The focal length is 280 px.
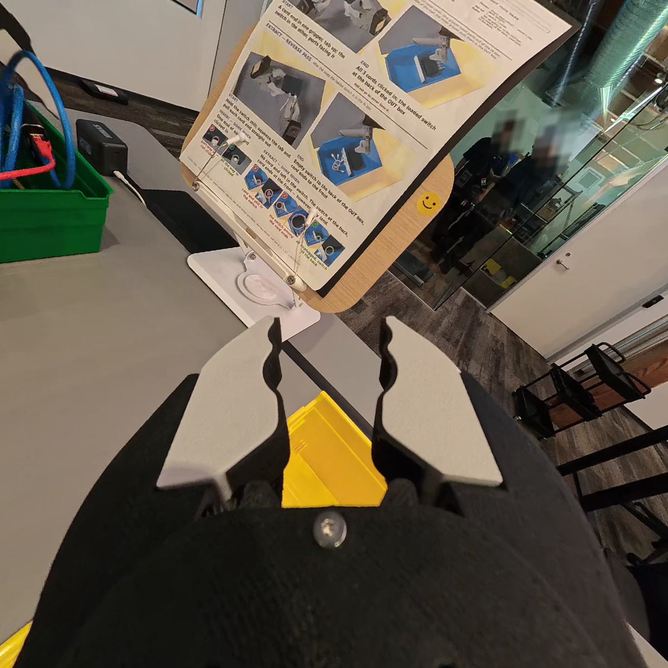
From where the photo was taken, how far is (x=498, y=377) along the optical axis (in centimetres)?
252.7

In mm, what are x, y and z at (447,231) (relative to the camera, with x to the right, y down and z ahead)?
(1532, -1378, 3768)

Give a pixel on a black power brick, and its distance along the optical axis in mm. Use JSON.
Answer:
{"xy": [103, 144], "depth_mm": 479}

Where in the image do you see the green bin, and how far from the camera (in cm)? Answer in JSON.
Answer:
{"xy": [54, 216], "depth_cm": 31.8}

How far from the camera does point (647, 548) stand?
191.0 centimetres

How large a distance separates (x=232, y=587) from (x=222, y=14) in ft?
12.873

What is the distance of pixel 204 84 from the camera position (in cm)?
279.0

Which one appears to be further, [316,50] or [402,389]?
[316,50]

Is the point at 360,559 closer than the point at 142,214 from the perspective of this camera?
Yes

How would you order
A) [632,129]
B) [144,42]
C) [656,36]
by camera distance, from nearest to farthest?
[144,42]
[632,129]
[656,36]

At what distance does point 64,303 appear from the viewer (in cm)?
33.7

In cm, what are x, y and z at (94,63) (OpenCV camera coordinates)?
(-182.8, -206.7, 213.9)

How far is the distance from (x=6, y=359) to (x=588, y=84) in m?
6.736

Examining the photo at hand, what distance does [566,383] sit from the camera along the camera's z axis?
205.2 cm

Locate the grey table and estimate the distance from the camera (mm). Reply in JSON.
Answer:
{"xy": [90, 361], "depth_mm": 311}

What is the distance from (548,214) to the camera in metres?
3.144

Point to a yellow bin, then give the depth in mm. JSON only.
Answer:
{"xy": [325, 462], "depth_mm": 340}

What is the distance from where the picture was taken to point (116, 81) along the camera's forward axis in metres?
2.303

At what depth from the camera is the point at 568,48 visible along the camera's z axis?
3.990m

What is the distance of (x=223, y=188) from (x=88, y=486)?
0.364 m

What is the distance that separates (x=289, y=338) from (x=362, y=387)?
15.7 cm

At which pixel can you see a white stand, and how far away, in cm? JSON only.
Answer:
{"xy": [230, 284], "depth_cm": 49.4}
